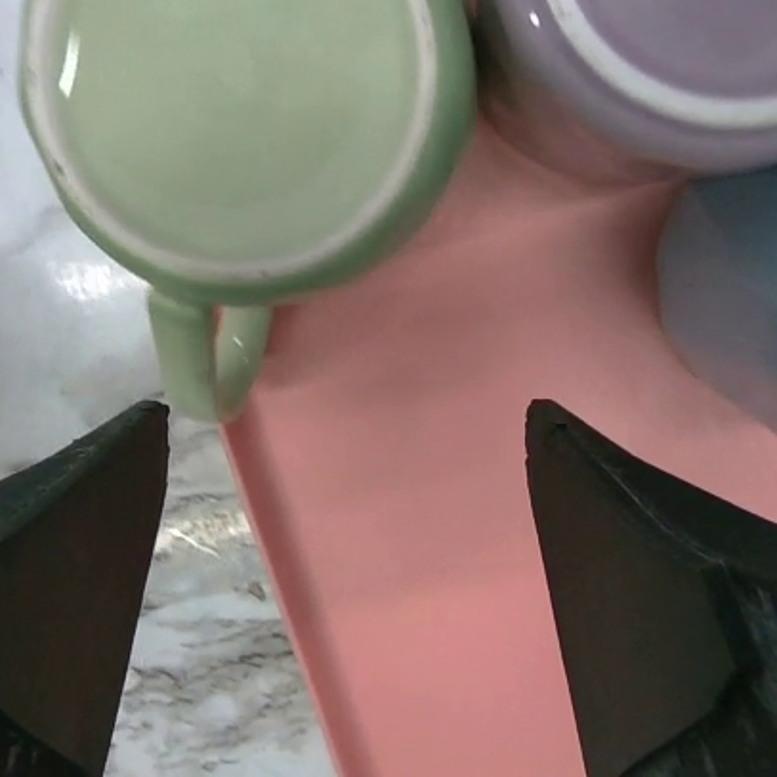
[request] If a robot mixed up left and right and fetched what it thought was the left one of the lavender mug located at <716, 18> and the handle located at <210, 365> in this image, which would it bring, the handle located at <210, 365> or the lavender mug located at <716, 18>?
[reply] the lavender mug
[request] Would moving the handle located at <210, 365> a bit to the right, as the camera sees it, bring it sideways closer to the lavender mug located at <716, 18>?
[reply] yes
